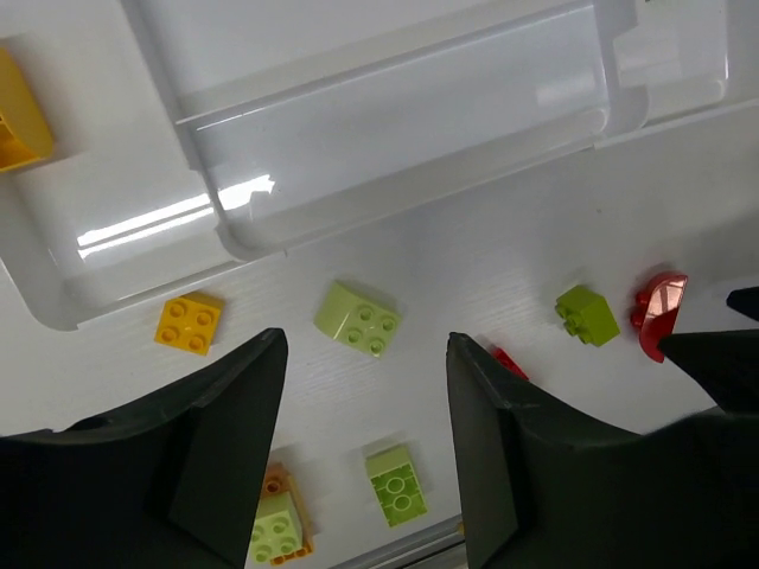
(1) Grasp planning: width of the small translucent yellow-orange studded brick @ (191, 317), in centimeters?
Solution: To fit around the small translucent yellow-orange studded brick @ (191, 317), the fingers should spread 3.2 cm.
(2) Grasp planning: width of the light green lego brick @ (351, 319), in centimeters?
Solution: To fit around the light green lego brick @ (351, 319), the fingers should spread 3.2 cm.
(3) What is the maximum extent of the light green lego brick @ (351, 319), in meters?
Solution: In the real world, the longest dimension of the light green lego brick @ (351, 319) is about 0.050 m.
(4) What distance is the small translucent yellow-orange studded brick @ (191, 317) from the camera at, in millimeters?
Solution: Relative to the camera, the small translucent yellow-orange studded brick @ (191, 317) sits at a depth of 276 mm.
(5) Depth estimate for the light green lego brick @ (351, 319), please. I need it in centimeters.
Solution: The light green lego brick @ (351, 319) sits 29.3 cm from the camera.
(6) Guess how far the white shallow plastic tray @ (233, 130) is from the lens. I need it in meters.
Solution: Measured from the camera, the white shallow plastic tray @ (233, 130) is 0.269 m away.
